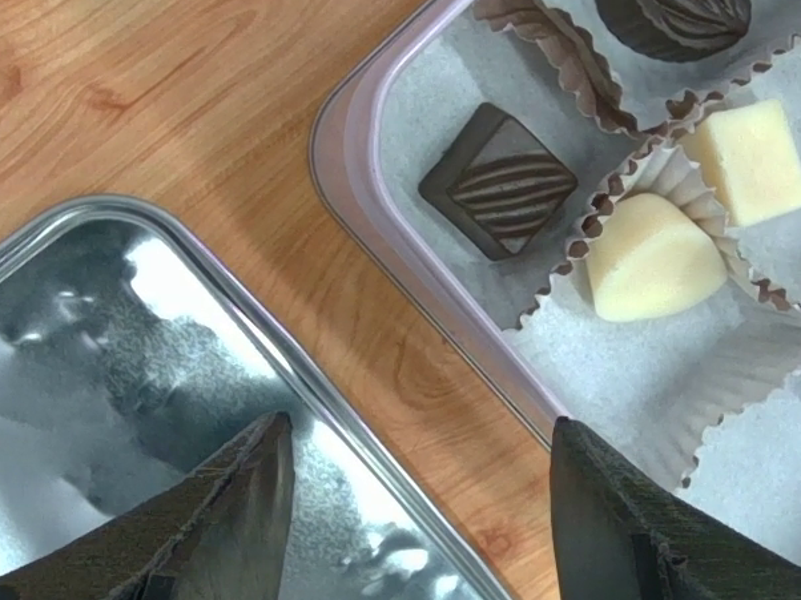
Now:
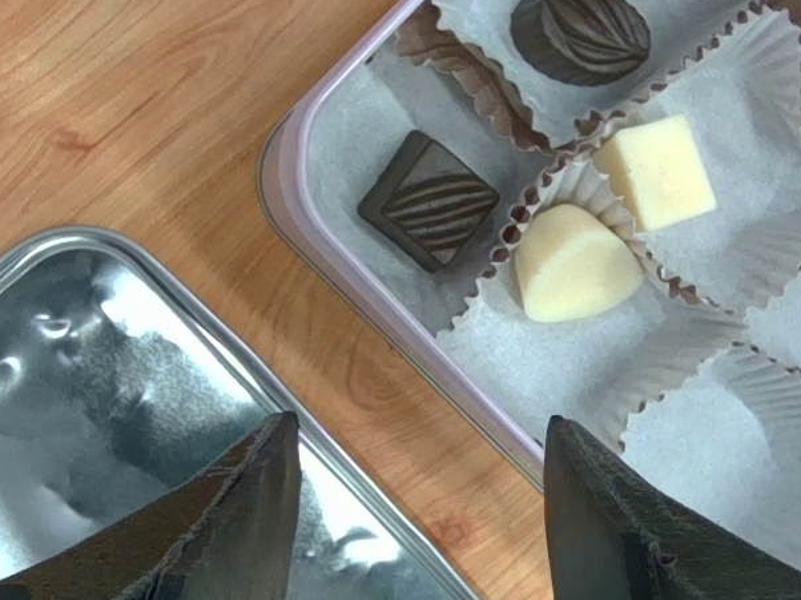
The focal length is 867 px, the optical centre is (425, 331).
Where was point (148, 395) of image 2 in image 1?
[179, 384]
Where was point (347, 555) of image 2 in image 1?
[387, 564]
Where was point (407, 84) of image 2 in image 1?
[479, 51]
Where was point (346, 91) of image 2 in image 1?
[415, 56]
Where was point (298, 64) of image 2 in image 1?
[359, 24]
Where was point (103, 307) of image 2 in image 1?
[132, 286]
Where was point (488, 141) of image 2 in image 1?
[564, 119]
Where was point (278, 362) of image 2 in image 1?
[322, 353]
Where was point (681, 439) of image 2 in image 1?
[749, 453]
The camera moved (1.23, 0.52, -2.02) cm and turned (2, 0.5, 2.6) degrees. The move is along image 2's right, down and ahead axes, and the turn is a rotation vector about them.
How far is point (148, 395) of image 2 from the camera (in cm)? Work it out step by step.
In image 1: (179, 384)
Lens distortion: small
With the camera's turn undone = (179, 384) rotated by (-2, -0.5, -2.6) degrees = (173, 426)
Disparity in y = 426 - 395 = 31 px
Pixels from centre = 426 - 331 = 95 px
Depth = (focal length × move down - pixels from centre × move ahead) / disparity = (867 × 0.52 - 95 × (-2.02)) / 31 = (450.84 - (-191.9)) / 31 = 642.74 / 31 = 20.7 cm
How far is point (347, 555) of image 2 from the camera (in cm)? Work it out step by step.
In image 1: (387, 564)
Lens distortion: small
With the camera's turn undone = (387, 564) rotated by (-2, -0.5, -2.6) degrees = (390, 599)
Disparity in y = 599 - 555 = 44 px
Pixels from centre = 599 - 331 = 268 px
Depth = (focal length × move down - pixels from centre × move ahead) / disparity = (867 × 0.52 - 268 × (-2.02)) / 44 = (450.84 - (-541.36)) / 44 = 992.2 / 44 = 22.6 cm
